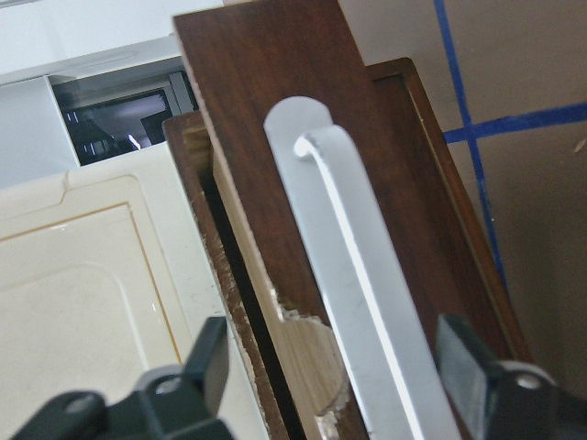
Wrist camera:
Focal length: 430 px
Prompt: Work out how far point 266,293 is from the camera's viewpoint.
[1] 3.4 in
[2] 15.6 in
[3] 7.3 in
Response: 3

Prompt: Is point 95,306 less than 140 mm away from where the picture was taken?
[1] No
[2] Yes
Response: 1

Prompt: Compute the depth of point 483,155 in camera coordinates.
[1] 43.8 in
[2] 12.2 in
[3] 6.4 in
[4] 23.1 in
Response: 2

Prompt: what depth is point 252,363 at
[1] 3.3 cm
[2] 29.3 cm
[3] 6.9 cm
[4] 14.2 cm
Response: 2

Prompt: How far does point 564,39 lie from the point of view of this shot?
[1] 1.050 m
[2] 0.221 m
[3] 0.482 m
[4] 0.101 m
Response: 2

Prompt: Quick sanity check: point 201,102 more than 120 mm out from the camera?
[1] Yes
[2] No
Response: 1

